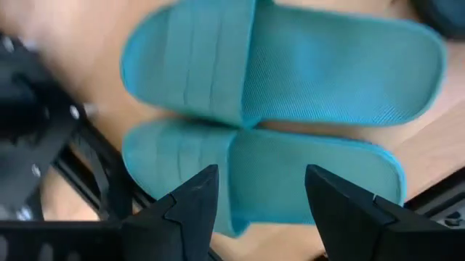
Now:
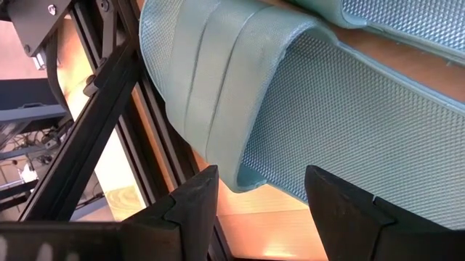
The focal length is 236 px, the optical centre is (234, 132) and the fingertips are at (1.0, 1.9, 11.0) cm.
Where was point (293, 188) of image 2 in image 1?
[272, 218]
